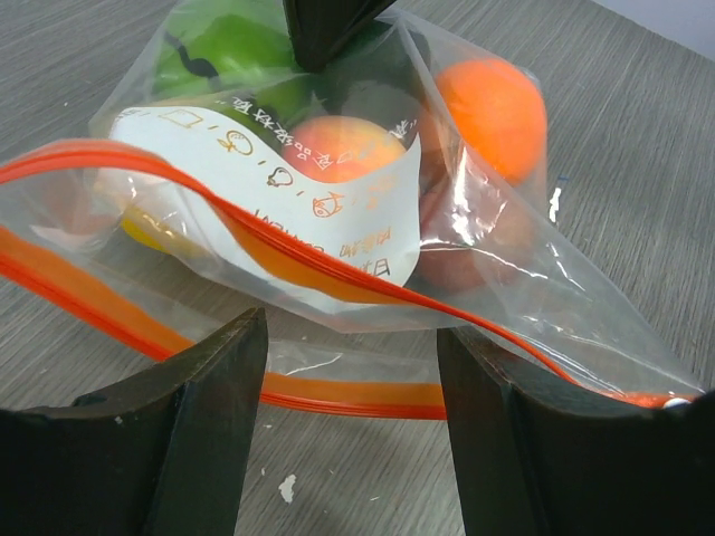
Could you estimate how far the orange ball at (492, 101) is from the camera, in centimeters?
approximately 21.9 centimeters

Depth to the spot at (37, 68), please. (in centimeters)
approximately 27.8 centimeters

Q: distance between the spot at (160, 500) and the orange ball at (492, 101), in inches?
approximately 8.5 inches

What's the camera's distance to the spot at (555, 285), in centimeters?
approximately 24.6 centimeters

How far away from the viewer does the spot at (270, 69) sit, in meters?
approximately 0.192 meters

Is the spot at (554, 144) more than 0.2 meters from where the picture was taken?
yes

